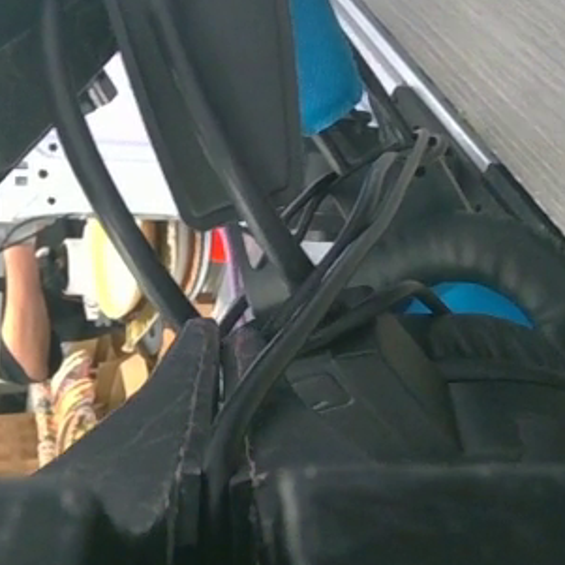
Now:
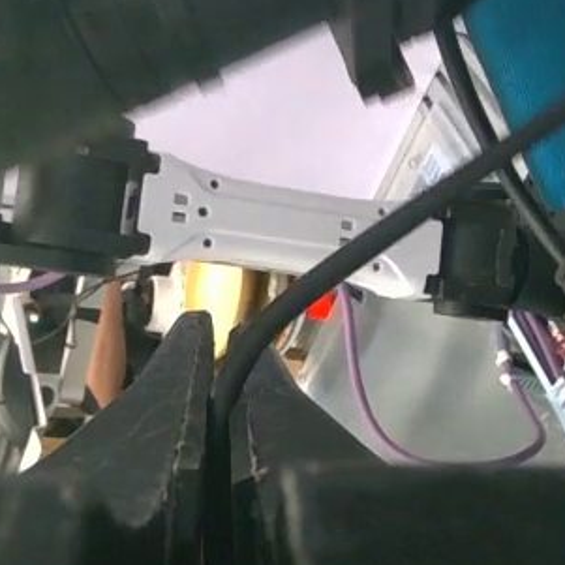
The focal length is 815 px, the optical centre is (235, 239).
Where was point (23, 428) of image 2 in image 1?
out of view
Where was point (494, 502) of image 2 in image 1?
on the gripper
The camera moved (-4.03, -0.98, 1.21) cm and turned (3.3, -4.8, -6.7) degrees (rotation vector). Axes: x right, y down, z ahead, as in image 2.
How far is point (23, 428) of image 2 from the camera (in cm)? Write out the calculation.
Match in image 1: out of view, so can't triangulate
Estimated depth ≈ 76.8 cm
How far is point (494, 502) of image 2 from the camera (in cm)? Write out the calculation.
Match in image 1: it moves with the camera, so can't triangulate
Estimated depth ≈ 3.4 cm
